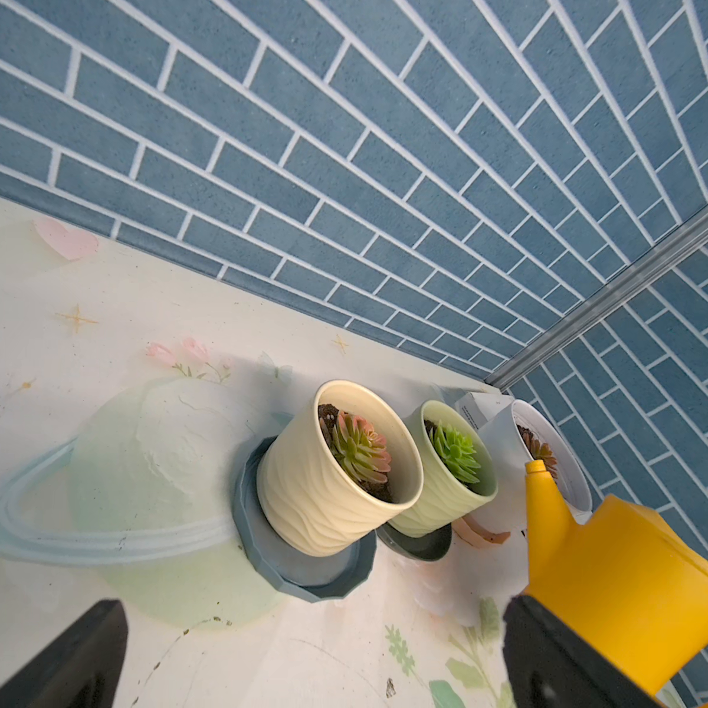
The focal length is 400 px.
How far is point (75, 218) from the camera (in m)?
0.42
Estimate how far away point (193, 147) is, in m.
0.40
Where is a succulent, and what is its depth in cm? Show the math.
Location: (454, 448)
Edge pixels: (437, 423), (478, 481)
Size in the image = sqrt((478 - 437)^2 + (481 - 423)^2) = 71 px
Actual size: about 6.6 cm
Distance from the camera = focal length * actual size / size in the image = 400 * 6.6 / 71 = 37.2 cm
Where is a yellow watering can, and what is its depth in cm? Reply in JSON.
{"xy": [619, 579], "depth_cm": 26.6}
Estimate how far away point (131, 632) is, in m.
0.23
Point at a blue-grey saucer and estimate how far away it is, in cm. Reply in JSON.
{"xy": [305, 576], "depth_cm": 31.0}
